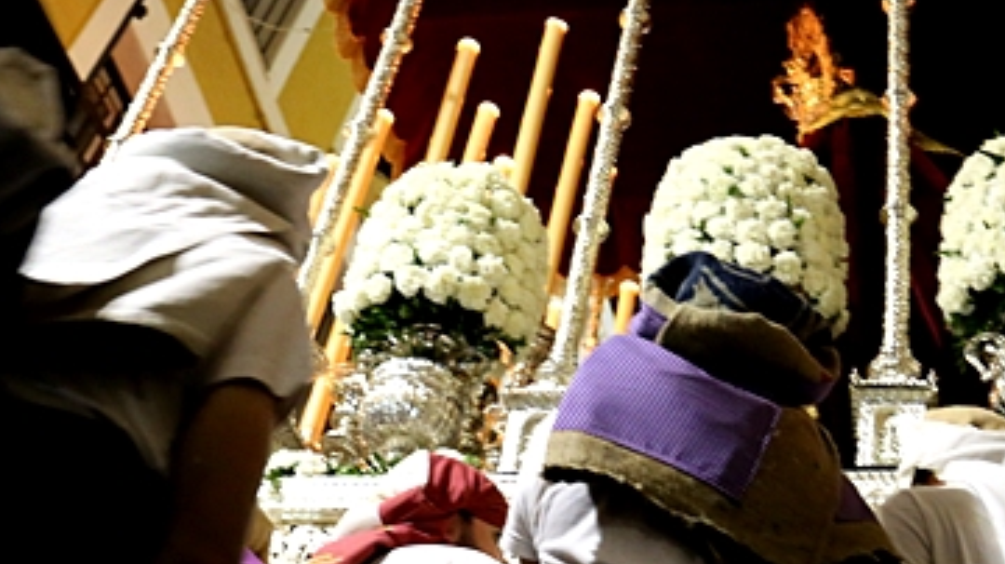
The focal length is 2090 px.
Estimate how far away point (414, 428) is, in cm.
388.1
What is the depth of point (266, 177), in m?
2.658
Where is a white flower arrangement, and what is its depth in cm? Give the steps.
Location: (448, 261)
Opposite edges: (333, 294), (542, 235)
Span in pixels = sqrt((542 - 333)**2 + (294 - 235)**2) = 217 px
Actual span ~ 42.1 cm
Distance from the camera = focal length * actual span / span in pixels = 2090 * 42.1 / 217 = 405.5 cm
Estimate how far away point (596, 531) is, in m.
2.812
